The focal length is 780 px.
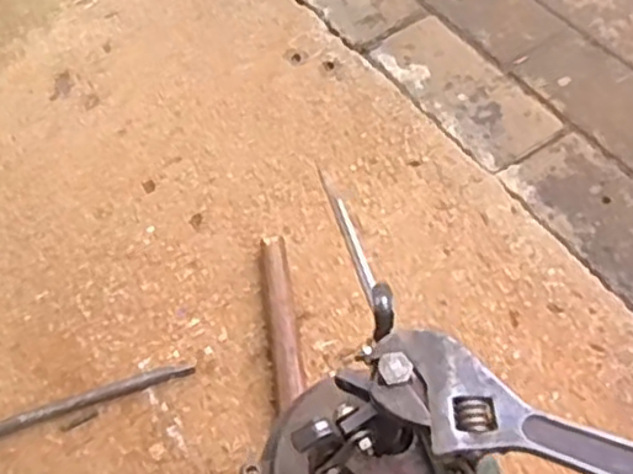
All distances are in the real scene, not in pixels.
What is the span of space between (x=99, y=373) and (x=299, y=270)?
27.7 cm

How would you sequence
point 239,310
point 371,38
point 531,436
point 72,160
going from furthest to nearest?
point 371,38 → point 72,160 → point 239,310 → point 531,436

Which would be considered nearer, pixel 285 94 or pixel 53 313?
pixel 53 313

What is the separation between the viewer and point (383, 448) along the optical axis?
1.599 feet

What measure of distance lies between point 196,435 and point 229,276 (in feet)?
0.672

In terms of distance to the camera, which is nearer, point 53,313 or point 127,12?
point 53,313

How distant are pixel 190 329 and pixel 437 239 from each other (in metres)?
0.336

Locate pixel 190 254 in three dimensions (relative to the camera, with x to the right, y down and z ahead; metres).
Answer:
(-0.166, 0.022, 1.016)

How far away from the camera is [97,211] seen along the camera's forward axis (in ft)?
3.447

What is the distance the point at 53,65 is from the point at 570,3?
0.839 meters

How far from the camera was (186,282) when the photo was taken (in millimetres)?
992

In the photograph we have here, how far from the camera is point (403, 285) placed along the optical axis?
99.2 cm

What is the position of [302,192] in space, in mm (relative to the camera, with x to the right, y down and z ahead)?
(-21, -61, 1065)

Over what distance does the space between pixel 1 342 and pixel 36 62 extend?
49.8 centimetres

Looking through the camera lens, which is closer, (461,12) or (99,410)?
(99,410)

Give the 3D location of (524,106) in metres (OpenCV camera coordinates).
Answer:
(0.297, -0.190, 1.153)

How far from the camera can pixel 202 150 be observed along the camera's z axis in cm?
110.7

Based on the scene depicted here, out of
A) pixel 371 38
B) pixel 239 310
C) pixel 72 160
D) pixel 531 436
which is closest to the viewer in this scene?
pixel 531 436

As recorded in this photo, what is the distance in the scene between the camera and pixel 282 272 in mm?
971

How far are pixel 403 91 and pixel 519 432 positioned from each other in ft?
2.773

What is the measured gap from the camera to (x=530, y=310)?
0.977 metres

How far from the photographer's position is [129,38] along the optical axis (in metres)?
1.238

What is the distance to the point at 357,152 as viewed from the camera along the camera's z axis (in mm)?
1106
